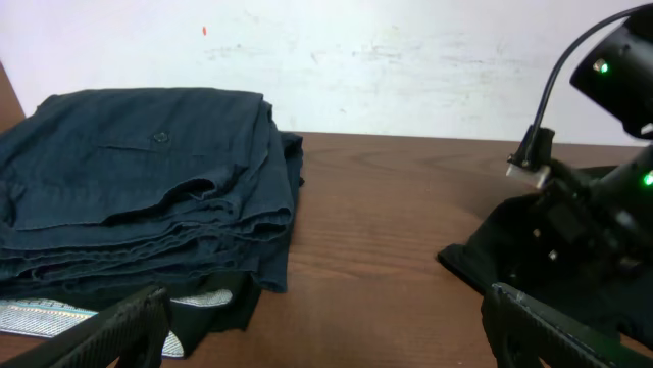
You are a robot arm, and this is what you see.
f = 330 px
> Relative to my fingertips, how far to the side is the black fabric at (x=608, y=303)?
Right by 252 mm
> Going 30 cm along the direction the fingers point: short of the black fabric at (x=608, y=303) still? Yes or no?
No
